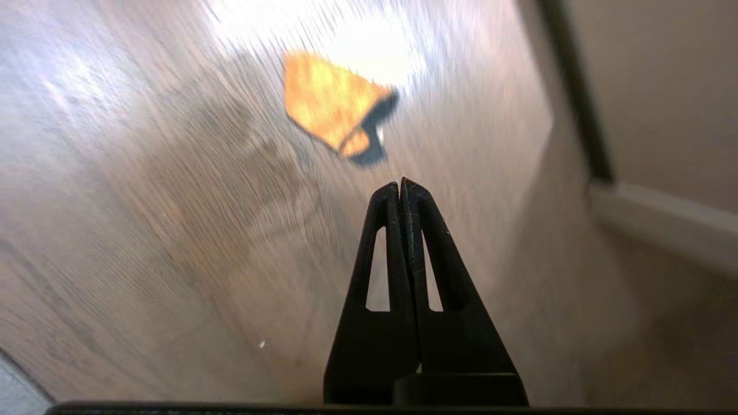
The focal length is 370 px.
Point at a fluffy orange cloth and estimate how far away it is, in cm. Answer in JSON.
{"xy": [331, 97], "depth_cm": 47.9}
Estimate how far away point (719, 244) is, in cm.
41.9
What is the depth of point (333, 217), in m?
0.554
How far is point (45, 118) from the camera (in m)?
0.464
